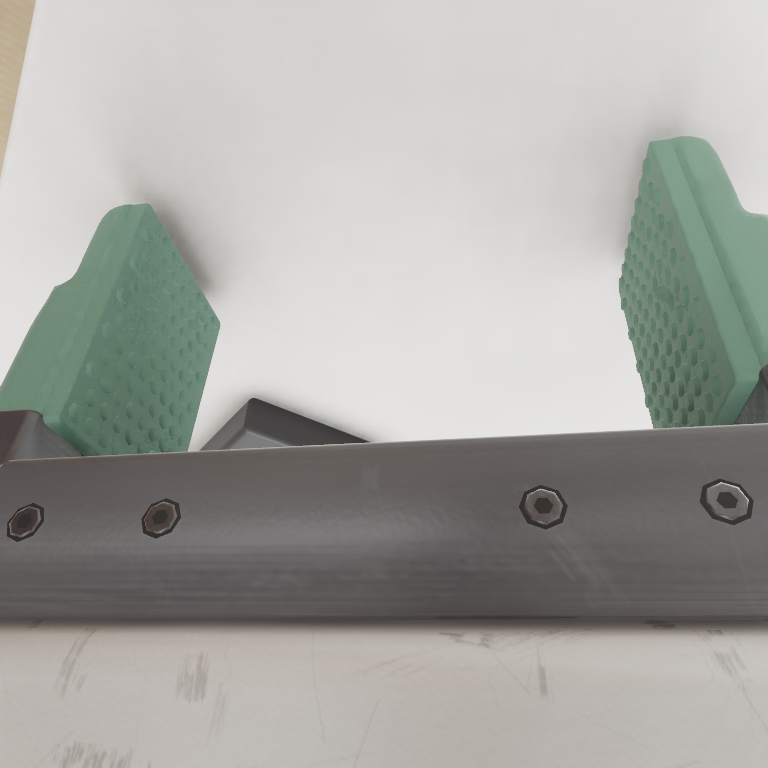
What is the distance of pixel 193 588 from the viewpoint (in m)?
0.064

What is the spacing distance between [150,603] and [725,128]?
121 millimetres

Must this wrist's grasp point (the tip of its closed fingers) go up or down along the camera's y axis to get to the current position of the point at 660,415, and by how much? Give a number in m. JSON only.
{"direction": "down", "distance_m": 0.035}

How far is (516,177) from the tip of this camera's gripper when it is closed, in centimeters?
2.8

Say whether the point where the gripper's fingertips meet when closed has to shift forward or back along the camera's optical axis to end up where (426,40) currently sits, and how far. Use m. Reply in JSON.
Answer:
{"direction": "back", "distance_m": 0.029}

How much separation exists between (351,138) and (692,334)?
0.231 ft

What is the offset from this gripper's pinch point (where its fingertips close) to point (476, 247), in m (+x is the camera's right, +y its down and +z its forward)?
(0.018, -0.002, 0.008)

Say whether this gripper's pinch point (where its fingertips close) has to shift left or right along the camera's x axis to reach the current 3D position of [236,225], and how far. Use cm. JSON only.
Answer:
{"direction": "left", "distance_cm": 3.6}

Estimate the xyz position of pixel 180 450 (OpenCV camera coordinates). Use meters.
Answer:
(-0.043, 0.014, 0.126)

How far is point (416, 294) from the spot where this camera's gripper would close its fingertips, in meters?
0.023

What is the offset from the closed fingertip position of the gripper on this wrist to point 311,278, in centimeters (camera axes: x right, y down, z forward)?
(-2.1, 0.3, 1.8)

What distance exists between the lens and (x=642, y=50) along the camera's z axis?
0.099 m

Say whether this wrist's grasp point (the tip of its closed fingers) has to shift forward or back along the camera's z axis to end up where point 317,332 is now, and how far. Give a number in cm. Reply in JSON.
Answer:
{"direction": "forward", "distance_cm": 3.5}

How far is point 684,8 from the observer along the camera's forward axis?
94 mm

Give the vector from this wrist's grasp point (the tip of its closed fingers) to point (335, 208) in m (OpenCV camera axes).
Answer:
(-0.013, -0.008, 0.000)

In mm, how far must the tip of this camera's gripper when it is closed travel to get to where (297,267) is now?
28

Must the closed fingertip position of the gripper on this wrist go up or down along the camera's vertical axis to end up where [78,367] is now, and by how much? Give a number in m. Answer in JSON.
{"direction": "down", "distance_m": 0.027}

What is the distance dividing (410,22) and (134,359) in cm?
7.5

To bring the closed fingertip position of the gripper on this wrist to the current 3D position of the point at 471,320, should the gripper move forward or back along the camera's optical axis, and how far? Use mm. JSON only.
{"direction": "forward", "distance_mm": 28}

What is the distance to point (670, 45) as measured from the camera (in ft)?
0.323
